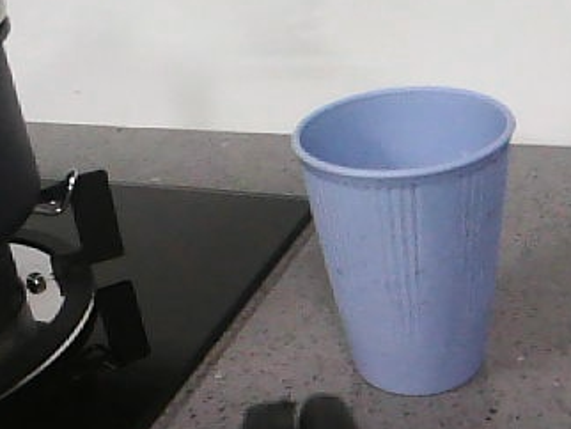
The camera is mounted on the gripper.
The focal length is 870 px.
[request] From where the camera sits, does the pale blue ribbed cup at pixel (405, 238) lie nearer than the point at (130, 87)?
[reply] yes
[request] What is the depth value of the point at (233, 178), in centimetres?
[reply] 55.7 centimetres
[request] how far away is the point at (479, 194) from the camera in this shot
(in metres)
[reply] 0.295 metres
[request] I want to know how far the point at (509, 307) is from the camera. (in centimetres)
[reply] 39.4 centimetres
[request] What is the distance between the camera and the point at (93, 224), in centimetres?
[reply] 43.9 centimetres
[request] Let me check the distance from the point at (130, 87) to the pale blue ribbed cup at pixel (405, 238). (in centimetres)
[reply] 40.7 centimetres
